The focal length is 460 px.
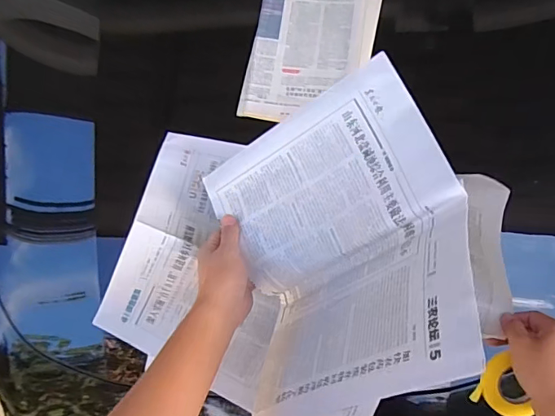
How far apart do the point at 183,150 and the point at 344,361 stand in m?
0.41

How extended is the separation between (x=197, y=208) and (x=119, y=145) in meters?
1.81

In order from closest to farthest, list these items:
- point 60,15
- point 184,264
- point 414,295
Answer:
point 414,295 < point 184,264 < point 60,15

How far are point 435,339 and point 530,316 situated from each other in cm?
23.3

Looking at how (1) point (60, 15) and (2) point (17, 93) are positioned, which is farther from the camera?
(2) point (17, 93)

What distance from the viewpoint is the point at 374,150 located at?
0.52 m

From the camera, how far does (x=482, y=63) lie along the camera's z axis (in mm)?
724

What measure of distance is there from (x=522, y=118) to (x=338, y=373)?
536mm

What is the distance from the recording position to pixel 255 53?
0.80 metres

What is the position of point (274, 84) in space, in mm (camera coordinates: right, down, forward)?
(-4, -205, 789)

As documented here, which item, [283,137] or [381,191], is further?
[283,137]

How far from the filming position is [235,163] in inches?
23.58

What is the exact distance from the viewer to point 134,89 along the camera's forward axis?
7.797ft

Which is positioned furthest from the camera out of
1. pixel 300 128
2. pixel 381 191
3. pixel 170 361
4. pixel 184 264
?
pixel 184 264

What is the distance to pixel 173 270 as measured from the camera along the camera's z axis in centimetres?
62.7

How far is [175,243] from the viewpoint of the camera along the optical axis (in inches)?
23.70

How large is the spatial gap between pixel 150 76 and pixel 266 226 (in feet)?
6.99

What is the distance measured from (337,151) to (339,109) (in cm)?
4.8

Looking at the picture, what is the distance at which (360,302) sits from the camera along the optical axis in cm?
45.7

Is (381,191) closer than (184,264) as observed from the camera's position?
Yes

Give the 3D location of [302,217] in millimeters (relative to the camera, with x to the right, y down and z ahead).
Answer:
(30, 12, 541)

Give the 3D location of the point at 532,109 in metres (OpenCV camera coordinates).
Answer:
(0.401, -0.155, 0.713)

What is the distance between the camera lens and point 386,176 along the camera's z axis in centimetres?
49.7
